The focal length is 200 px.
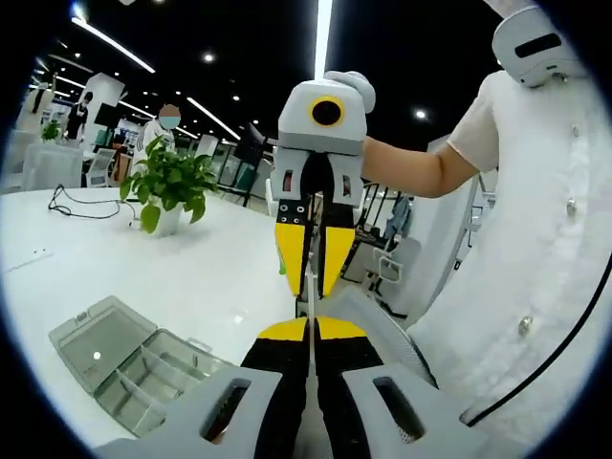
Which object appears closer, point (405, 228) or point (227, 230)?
point (227, 230)

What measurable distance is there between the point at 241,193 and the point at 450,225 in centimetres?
228.2

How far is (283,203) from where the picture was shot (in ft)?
0.485

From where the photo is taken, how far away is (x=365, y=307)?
0.974 feet

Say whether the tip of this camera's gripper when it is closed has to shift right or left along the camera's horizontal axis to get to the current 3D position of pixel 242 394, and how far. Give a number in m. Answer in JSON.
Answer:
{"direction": "left", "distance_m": 0.026}

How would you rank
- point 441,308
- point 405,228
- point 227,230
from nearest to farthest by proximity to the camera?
point 441,308, point 227,230, point 405,228

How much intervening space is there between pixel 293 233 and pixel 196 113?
19.409 feet

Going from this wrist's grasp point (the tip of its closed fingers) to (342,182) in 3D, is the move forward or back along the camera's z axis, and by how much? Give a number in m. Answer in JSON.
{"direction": "forward", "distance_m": 0.047}

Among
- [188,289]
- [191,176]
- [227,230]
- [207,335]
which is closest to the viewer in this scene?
[207,335]

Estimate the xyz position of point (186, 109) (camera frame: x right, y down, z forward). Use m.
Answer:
(-3.290, -3.177, 3.946)

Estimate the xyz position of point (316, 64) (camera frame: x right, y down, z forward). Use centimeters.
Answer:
(9.0, -211.5, 196.7)

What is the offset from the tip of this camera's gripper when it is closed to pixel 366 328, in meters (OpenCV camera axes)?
(0.080, 0.089, 0.146)

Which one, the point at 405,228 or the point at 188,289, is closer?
the point at 188,289

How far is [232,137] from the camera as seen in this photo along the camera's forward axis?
5.005m

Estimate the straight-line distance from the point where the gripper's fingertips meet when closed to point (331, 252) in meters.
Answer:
0.046

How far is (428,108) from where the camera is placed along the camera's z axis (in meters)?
2.369

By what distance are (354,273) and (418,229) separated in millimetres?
1262

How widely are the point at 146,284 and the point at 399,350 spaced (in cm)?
46.4

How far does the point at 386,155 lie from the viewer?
0.922 feet

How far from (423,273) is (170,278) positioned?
2.376 metres

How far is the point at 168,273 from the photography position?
38.9cm

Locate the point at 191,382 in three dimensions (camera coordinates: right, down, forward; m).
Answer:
(-0.156, 0.202, 0.171)

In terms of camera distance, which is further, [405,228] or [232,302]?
[405,228]

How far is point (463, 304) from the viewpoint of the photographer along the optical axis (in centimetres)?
14.1

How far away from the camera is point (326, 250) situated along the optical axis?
0.129 metres

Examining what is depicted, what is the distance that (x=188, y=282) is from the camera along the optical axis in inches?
15.62

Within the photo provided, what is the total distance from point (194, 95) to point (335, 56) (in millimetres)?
3515
